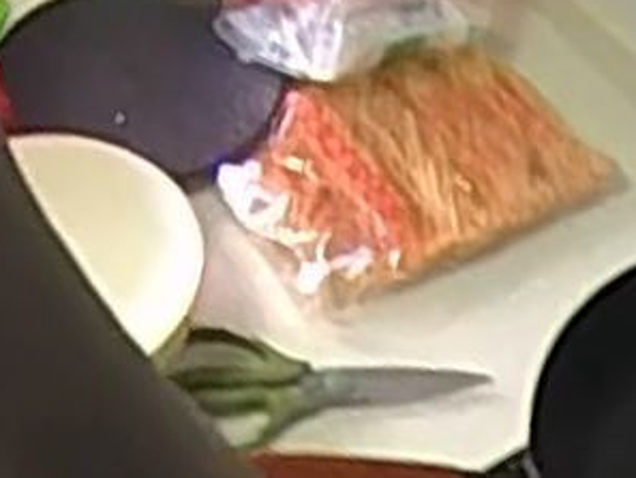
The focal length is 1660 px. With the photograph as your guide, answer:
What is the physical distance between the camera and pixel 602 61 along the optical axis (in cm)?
125.3

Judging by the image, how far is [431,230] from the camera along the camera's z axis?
1.132 metres

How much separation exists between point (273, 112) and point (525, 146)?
0.189 metres

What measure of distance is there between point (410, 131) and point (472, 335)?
18.8cm

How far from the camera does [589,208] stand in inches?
46.25

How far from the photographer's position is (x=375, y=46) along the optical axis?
125.6 cm

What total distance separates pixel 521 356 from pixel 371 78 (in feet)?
0.890

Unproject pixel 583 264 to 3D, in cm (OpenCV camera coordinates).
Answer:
(18.1, 1.8, 112.6)

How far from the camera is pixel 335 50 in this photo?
1.202 m

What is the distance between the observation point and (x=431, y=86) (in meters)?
1.223

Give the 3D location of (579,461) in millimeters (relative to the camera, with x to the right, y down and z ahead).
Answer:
(155, 132, 992)

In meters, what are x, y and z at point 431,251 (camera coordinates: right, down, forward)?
(0.077, 0.009, 1.123)

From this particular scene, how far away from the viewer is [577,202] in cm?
117.5

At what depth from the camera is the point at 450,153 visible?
1188mm

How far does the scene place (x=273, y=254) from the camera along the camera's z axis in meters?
1.123
